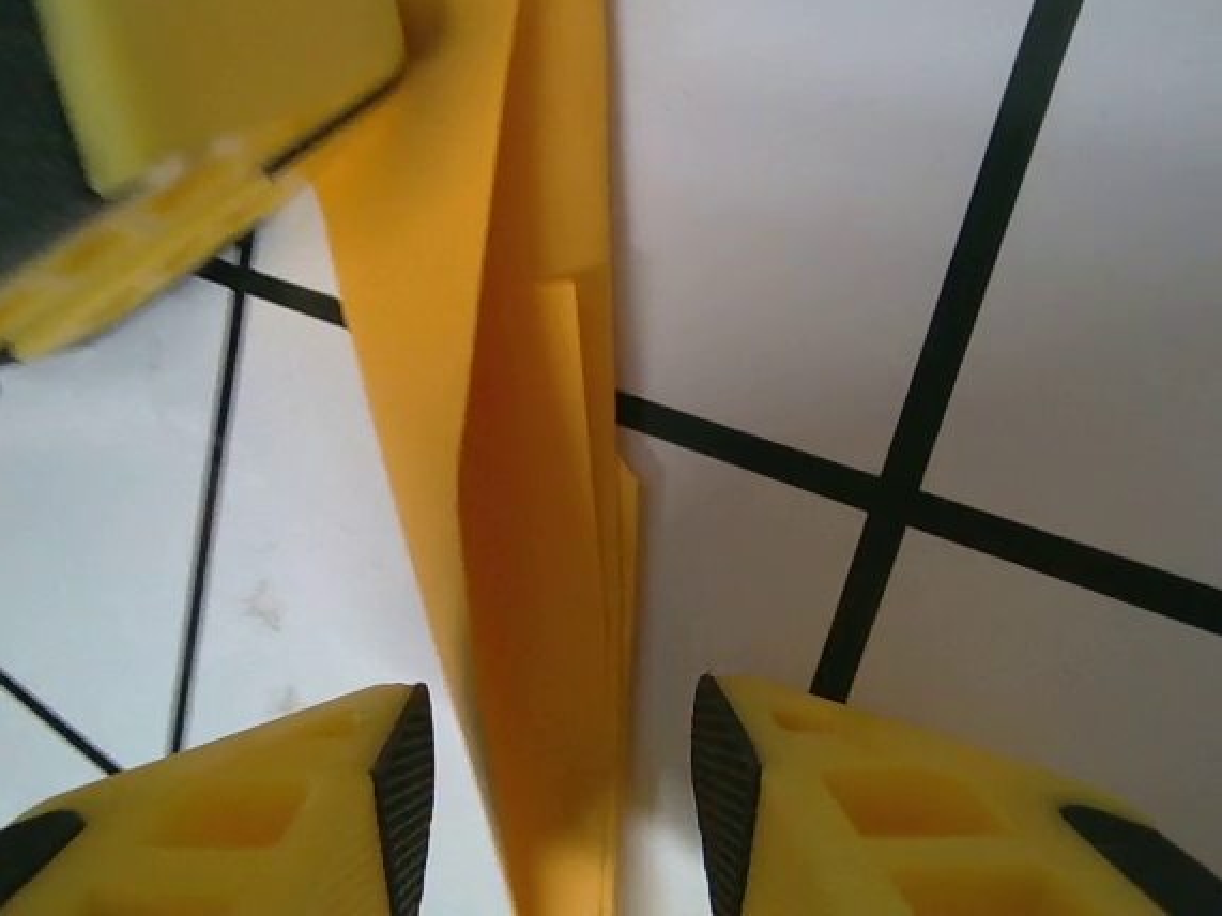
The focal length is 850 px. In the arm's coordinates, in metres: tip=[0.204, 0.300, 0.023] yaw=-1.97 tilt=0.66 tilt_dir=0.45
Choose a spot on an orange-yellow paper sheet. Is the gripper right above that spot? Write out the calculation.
Orange-yellow paper sheet: at (463, 193)
Where the gripper would land: (608, 691)
Gap right in the image ≈ -0.016 m
Gap up in the image ≈ 0.062 m
Image right, in the arm's axes = (cos(yaw), sin(yaw)) = (cos(-1.97), sin(-1.97)) = (-0.389, -0.921)
Image up, in the arm's axes = (-sin(yaw), cos(yaw)) = (0.921, -0.389)
Move = gap right * image right + gap up * image up = -0.016 * (-0.389, -0.921) + 0.062 * (0.921, -0.389) = (0.063, -0.009) m
Goal = tip + move = (0.204, 0.300) + (0.063, -0.009) = (0.267, 0.291) m
Length of the move = sqrt(0.063^2 + (-0.009)^2) = 0.064 m
Lined up (within 0.02 m)? 0.064 >= 0.02, so no
